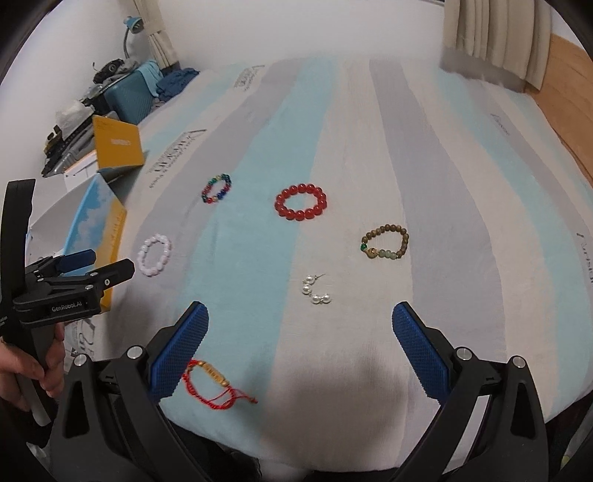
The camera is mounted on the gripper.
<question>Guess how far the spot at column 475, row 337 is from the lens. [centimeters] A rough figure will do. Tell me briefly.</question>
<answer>In this image, the depth of the spot at column 475, row 337 is roughly 20 cm.</answer>
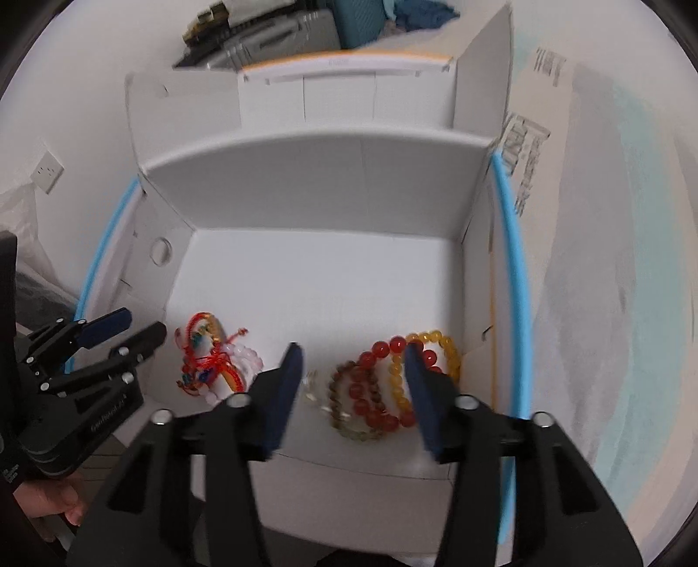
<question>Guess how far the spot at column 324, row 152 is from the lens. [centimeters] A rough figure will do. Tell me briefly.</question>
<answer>In this image, the depth of the spot at column 324, row 152 is roughly 18 cm.</answer>
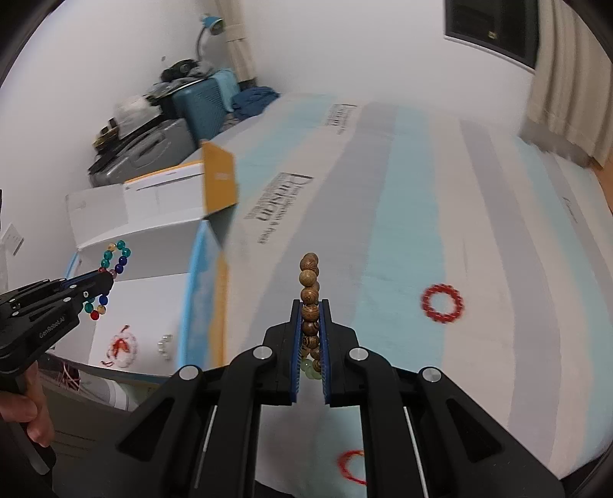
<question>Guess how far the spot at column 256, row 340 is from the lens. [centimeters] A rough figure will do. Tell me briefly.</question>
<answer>In this image, the depth of the spot at column 256, row 340 is roughly 32 cm.</answer>
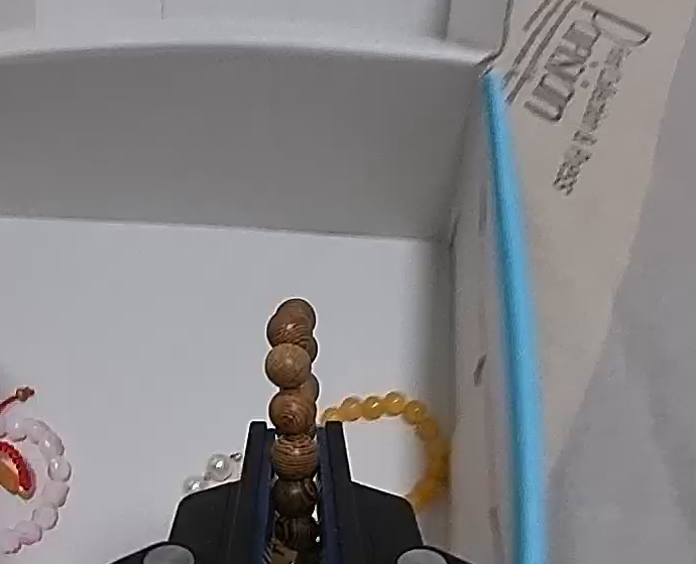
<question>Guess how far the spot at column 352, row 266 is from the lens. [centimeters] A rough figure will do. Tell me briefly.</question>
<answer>In this image, the depth of the spot at column 352, row 266 is roughly 33 cm.</answer>
